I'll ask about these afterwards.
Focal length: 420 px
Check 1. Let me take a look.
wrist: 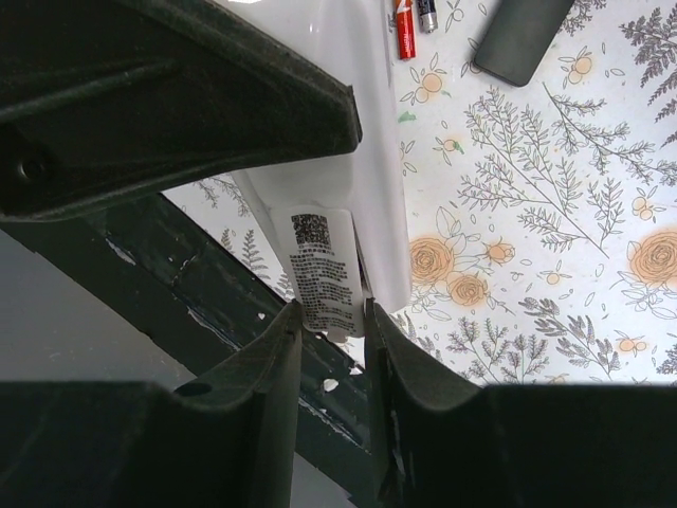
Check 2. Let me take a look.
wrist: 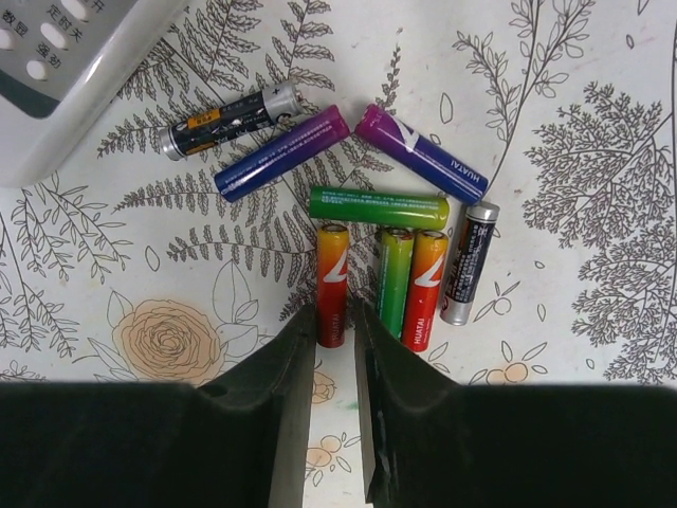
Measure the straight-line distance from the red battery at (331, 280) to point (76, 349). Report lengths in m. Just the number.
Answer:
0.11
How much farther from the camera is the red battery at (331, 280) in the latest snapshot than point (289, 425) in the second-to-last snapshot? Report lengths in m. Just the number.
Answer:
0.03
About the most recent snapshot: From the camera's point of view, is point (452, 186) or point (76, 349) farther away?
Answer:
point (76, 349)
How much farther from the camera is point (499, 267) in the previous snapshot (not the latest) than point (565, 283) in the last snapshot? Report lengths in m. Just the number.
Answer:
0.17
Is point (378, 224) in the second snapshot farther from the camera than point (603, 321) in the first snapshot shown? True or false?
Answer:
false
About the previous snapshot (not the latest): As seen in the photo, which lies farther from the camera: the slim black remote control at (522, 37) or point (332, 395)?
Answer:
point (332, 395)
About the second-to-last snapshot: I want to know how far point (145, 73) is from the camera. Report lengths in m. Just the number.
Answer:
0.08
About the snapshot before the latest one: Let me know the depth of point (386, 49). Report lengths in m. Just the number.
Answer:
0.09
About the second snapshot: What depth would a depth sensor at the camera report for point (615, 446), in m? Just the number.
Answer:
0.03
